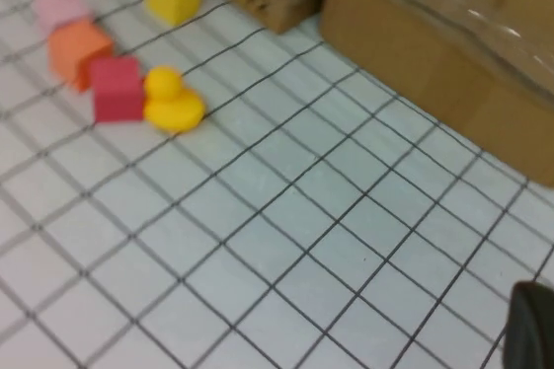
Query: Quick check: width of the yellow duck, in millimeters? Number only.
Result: 51
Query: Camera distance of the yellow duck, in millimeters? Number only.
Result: 467
